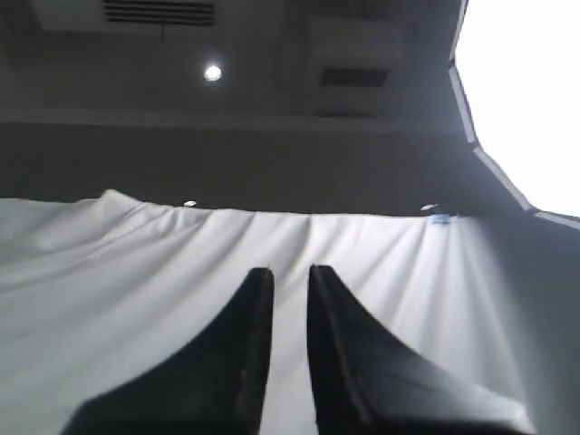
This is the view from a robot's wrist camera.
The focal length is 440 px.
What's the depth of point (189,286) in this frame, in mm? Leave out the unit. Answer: 934
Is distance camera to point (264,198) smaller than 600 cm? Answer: yes
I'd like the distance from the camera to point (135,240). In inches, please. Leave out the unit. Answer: 38.3
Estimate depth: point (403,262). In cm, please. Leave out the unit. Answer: 107.1
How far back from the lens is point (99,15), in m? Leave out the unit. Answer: 2.619
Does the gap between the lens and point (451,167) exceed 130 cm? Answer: yes
